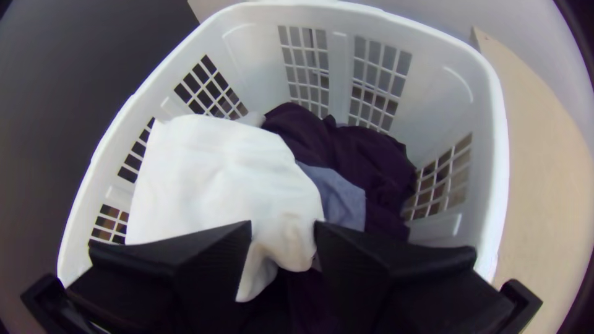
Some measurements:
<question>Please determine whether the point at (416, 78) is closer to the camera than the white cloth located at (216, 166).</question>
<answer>no</answer>
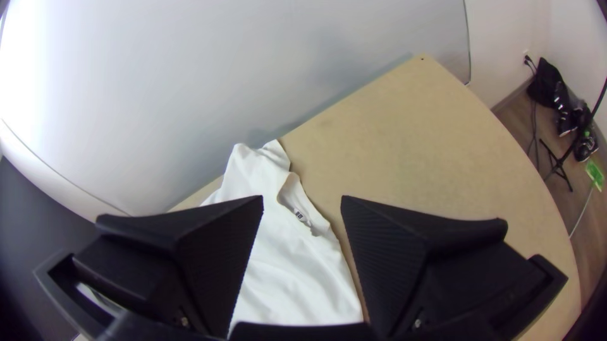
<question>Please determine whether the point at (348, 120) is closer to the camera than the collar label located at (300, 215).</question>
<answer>no</answer>
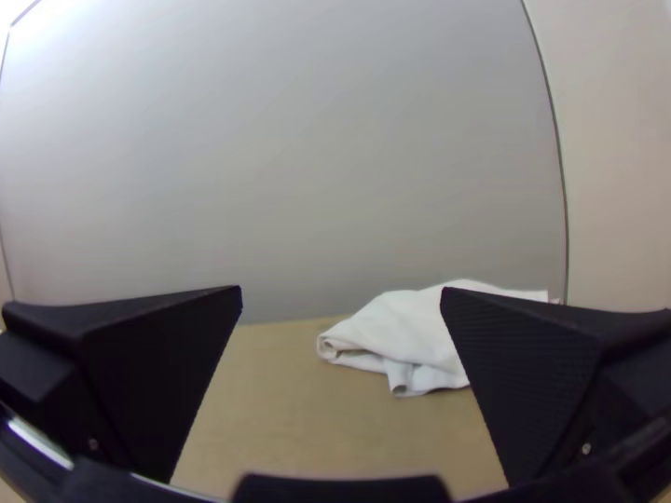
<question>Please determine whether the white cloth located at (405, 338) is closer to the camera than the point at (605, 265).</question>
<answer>yes</answer>
